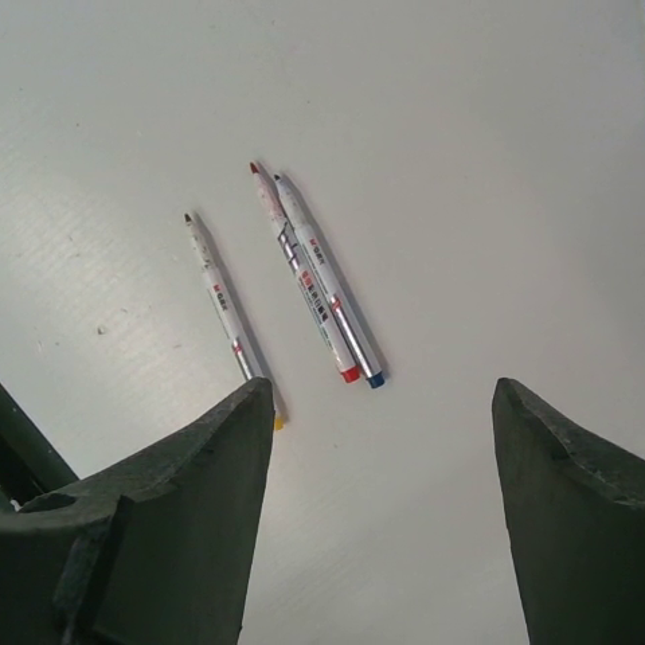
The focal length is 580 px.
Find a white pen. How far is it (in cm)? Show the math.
Position in the image: (355, 336)
Edge pixels: (277, 174), (379, 386)
Apparent size = sqrt((379 - 277)^2 + (386 - 174)^2) = 235 px
Actual size ≈ 13.2 cm
Depth = focal length * actual size / apparent size = 580 * 13.2 / 235 = 32.6 cm
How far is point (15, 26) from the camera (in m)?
0.32
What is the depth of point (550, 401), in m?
0.34
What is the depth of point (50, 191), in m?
0.33
